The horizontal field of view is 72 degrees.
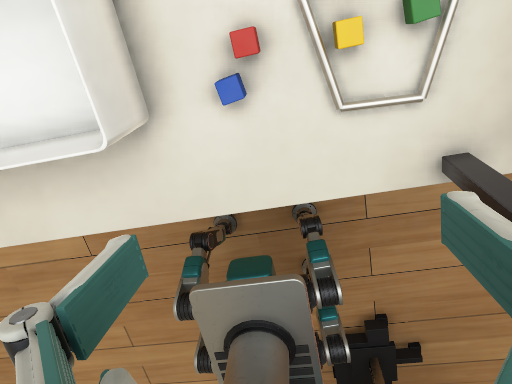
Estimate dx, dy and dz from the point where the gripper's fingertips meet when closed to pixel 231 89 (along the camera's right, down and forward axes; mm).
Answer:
(-43, -148, 263)

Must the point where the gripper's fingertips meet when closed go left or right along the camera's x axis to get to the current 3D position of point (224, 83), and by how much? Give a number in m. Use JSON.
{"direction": "left", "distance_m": 0.051}

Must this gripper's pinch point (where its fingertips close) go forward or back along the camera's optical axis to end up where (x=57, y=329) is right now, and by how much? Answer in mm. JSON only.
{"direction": "back", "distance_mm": 45}

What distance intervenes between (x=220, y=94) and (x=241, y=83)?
31mm

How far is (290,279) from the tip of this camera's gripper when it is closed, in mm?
719

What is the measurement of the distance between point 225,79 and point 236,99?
2.7 centimetres

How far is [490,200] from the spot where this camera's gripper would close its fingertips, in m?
0.301

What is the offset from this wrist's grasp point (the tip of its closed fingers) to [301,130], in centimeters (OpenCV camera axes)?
(4.9, -10.5, 30.8)

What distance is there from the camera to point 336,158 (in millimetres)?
491

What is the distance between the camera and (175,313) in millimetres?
1012

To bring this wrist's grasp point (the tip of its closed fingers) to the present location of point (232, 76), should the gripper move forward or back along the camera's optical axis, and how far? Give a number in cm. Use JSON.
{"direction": "forward", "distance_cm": 25.7}

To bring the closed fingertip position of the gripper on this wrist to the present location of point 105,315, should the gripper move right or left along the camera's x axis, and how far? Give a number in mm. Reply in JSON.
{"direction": "left", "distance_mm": 75}

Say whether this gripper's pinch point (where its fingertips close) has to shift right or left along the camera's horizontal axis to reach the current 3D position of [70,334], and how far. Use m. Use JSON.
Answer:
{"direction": "left", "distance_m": 0.080}

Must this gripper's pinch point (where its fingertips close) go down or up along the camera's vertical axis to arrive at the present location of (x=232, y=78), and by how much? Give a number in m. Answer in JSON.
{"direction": "up", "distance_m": 0.160}

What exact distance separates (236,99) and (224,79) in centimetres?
2.8

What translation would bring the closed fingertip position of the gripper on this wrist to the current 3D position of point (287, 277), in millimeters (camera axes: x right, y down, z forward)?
(65, 189, 697)

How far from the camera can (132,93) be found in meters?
0.440

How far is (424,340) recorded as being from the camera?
1.625 metres

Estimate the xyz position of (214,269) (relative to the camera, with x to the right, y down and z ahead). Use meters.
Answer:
(-0.183, 0.342, 1.552)

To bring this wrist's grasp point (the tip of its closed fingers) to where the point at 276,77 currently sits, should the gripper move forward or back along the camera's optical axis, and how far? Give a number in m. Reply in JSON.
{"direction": "forward", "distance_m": 0.282}
